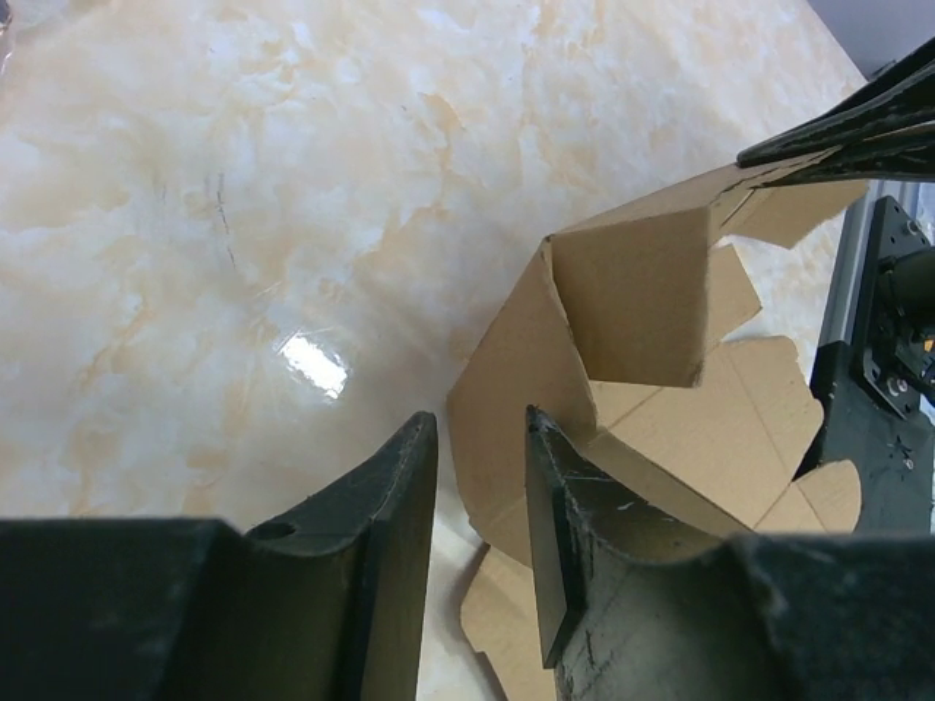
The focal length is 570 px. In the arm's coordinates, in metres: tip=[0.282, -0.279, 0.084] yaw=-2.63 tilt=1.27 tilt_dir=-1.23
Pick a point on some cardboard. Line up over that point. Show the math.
Cardboard: at (608, 305)
Going straight down, the gripper lands at: (387, 461)
Gap right in the image ≈ 0.021 m
Gap up in the image ≈ 0.026 m
Image right, in the arm's axes = (cos(yaw), sin(yaw)) = (cos(-2.63), sin(-2.63)) = (-0.872, -0.490)
Image up, in the arm's axes = (-sin(yaw), cos(yaw)) = (0.490, -0.872)
Move = gap right × image right + gap up × image up = 0.021 × (-0.872, -0.490) + 0.026 × (0.490, -0.872) = (-0.006, -0.033) m
Target = tip + move = (0.282, -0.279) + (-0.006, -0.033) = (0.276, -0.312) m
Length of the move = √((-0.006)² + (-0.033)²) = 0.034 m
Lined up to begin with (within 0.02 m)? 0.034 ≥ 0.02, so no
